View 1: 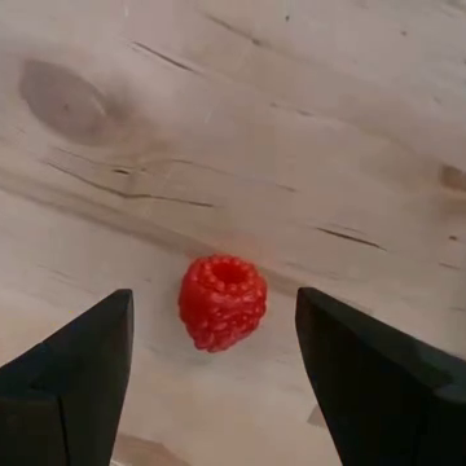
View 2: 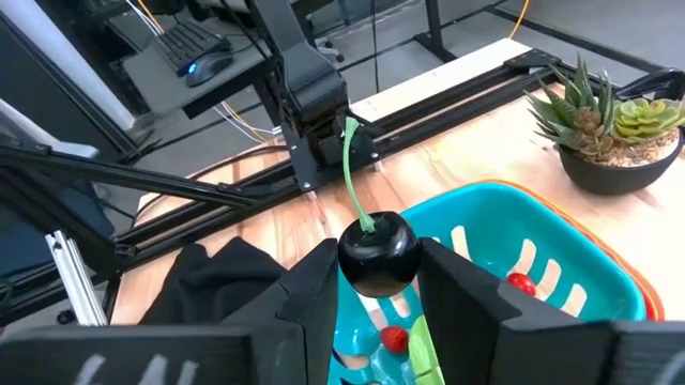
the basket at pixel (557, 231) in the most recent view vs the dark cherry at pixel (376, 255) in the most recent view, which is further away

basket

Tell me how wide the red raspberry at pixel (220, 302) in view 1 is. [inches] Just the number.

0.9

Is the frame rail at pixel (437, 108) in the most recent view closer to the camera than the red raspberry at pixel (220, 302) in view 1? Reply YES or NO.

NO.

